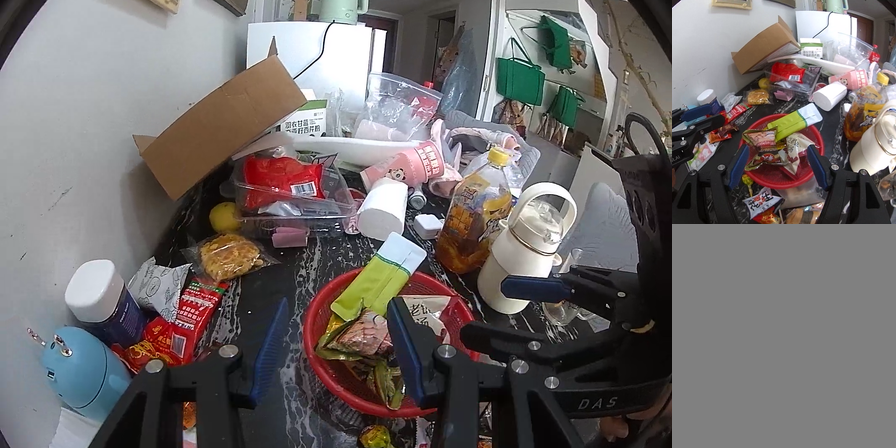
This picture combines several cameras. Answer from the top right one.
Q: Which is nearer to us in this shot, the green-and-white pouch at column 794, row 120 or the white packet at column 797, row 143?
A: white packet
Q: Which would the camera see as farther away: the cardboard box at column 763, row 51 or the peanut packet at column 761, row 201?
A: cardboard box
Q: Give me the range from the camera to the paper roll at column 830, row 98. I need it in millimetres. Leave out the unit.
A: 316
